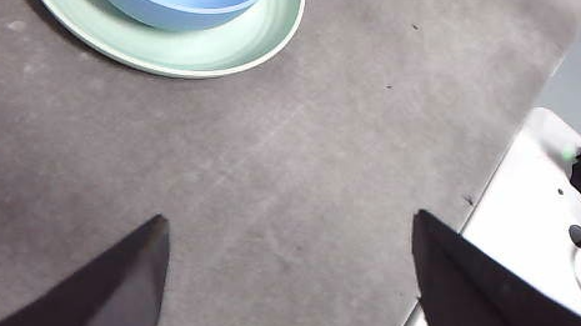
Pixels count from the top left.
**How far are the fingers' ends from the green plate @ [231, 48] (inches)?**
11.5 inches

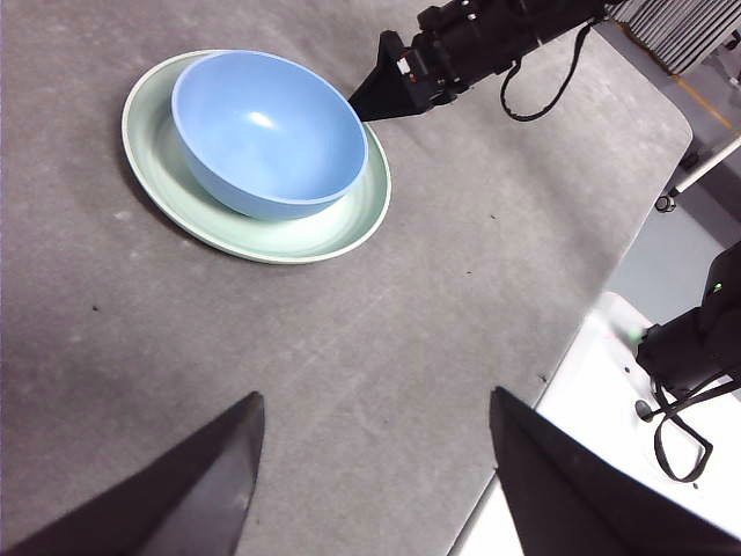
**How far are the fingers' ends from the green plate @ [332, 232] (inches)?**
11.7 inches

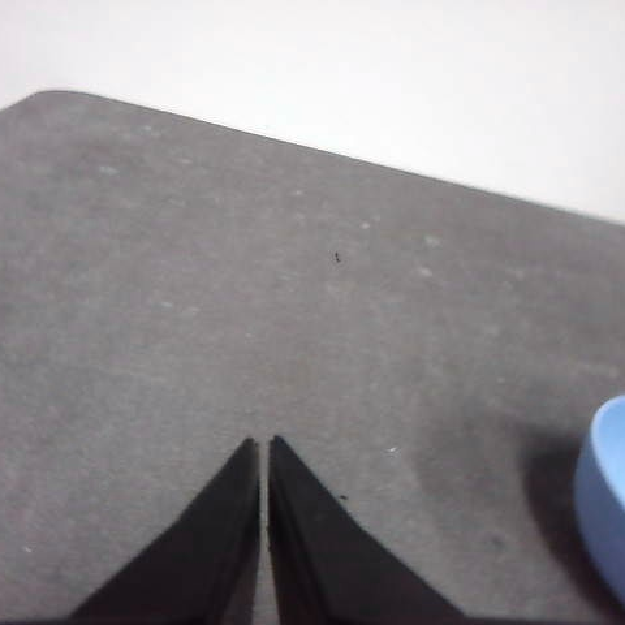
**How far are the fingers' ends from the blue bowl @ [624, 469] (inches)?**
10.0 inches

